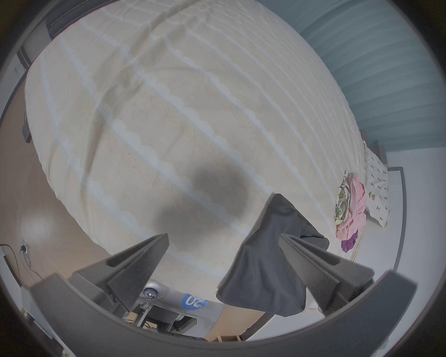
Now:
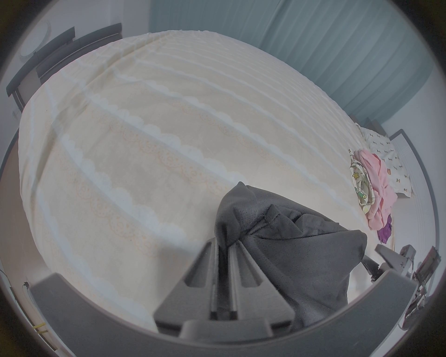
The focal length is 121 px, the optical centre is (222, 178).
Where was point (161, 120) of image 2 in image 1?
[228, 133]
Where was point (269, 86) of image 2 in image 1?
[306, 100]
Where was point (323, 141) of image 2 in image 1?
[328, 163]
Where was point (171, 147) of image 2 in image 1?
[236, 162]
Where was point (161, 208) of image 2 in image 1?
[228, 206]
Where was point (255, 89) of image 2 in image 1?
[295, 105]
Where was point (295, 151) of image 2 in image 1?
[306, 172]
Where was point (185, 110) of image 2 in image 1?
[245, 125]
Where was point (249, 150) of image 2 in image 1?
[280, 171]
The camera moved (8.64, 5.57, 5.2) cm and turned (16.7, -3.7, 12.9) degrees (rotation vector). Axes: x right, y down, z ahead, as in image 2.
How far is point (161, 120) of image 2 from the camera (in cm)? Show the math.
Same point in image 1: (228, 133)
Lens distortion: too large to triangulate
Estimated depth ≈ 13.1 cm
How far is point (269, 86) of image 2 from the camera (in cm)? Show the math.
Same point in image 1: (306, 100)
Lens distortion: too large to triangulate
Estimated depth ≈ 26.5 cm
